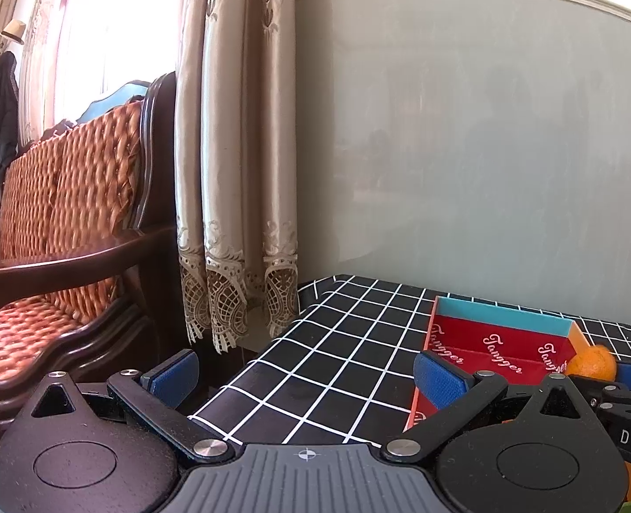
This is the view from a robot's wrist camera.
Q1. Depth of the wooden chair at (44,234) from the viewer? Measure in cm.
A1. 76.8 centimeters

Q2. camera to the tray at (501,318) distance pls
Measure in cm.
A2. 30.3 centimeters

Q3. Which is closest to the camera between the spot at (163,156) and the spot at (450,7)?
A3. the spot at (450,7)

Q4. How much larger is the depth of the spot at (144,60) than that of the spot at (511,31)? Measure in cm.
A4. 45.2 centimeters

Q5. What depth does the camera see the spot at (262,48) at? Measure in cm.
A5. 46.1 centimeters

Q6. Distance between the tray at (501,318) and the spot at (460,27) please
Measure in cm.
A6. 44.7 centimeters

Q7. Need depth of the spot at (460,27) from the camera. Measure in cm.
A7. 40.0 centimeters

